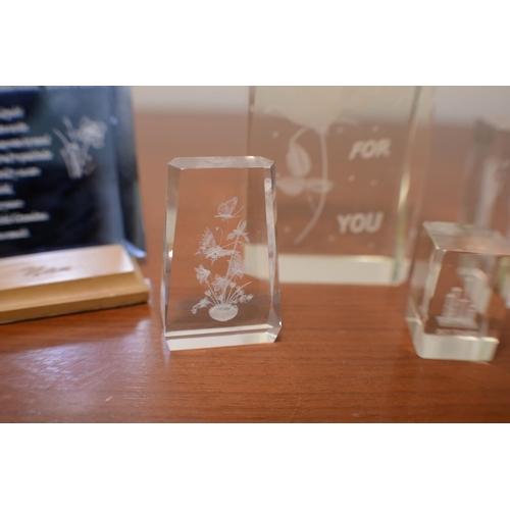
(1) Could you tell me the width of the small glass cube located at (220,254)? Use a full sentence.
Solution: The real width of the small glass cube located at (220,254) is roughly 0.047 m.
(2) How long is the small glass cube located at (220,254) in reality? Use a full sentence.
Solution: Based on the photo, the length of the small glass cube located at (220,254) is estimated at 0.079 m.
(3) How far into the scene is the small glass cube located at (220,254), counting from the camera? Use a full sentence.
Solution: The image puts the small glass cube located at (220,254) at a depth of 0.335 m.
